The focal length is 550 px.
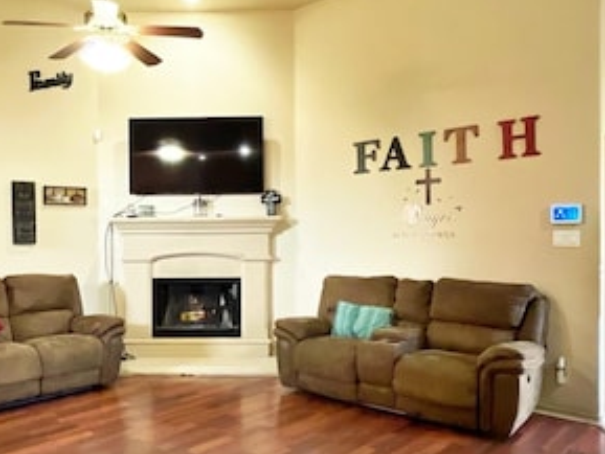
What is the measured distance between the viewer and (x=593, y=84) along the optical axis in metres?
4.47

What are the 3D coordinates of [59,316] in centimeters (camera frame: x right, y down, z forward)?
(-230, 85, 484)

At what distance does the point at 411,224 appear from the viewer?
208 inches

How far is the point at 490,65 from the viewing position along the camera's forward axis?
16.0 ft

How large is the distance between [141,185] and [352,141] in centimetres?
224

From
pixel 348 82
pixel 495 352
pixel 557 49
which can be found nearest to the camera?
pixel 495 352

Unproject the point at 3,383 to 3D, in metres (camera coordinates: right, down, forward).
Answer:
(-2.30, 1.20, 3.85)

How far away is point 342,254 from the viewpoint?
569 cm

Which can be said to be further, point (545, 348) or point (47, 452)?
point (545, 348)

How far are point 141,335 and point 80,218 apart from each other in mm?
1415

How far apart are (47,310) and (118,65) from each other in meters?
2.52

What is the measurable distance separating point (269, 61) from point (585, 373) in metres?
4.10

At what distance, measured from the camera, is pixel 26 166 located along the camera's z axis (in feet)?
16.7

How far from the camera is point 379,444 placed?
12.0 feet

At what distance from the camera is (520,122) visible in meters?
4.74

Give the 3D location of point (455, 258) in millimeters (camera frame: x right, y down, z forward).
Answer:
(1233, 280, 5020)

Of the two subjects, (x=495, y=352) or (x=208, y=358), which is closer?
(x=495, y=352)

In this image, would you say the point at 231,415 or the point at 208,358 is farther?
the point at 208,358

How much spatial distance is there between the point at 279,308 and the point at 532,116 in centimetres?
299

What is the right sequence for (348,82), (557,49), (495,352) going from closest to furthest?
(495,352)
(557,49)
(348,82)

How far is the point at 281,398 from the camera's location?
4.57m

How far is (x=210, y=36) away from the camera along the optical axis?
5.99 meters

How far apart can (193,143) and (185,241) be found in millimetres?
1059
